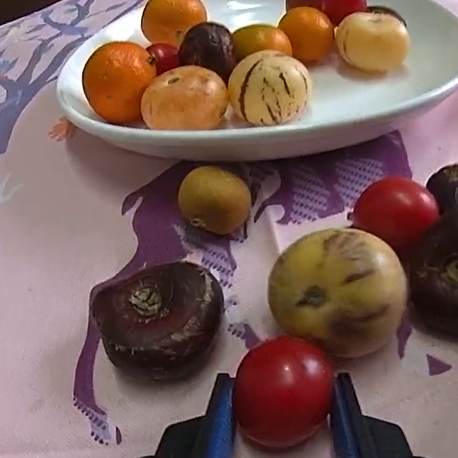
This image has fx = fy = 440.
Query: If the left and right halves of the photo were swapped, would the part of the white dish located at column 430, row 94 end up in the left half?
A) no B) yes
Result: B)
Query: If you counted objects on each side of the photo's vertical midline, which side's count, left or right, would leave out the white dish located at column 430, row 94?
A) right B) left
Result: B)
